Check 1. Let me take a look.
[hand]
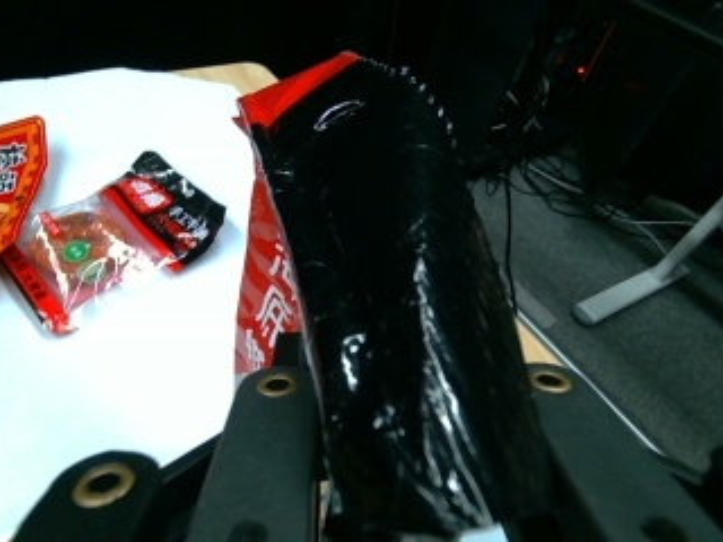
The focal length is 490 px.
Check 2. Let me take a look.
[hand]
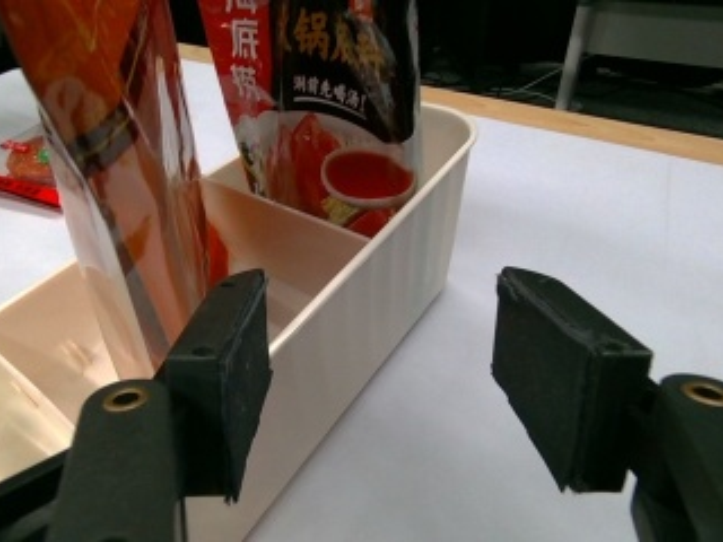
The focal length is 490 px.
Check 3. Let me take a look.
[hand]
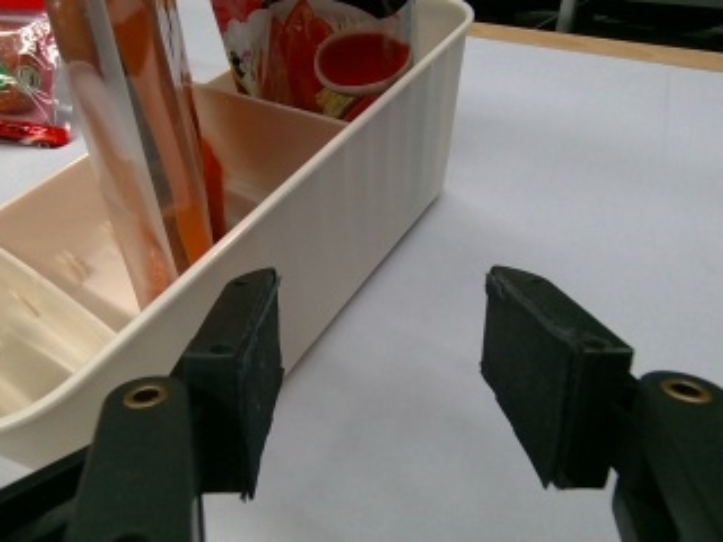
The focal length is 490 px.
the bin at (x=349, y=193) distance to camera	0.169 m.
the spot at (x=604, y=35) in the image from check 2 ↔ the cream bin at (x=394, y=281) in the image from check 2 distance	1.645 m.
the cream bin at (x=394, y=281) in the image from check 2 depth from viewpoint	0.194 m.
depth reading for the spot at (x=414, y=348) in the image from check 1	0.061 m.
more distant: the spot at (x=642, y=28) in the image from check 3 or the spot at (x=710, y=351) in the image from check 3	The spot at (x=642, y=28) in the image from check 3.
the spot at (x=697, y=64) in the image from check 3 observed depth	0.368 m.
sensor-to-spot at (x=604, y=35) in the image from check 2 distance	1.494 m.
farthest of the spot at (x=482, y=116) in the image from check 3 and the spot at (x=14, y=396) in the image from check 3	The spot at (x=482, y=116) in the image from check 3.
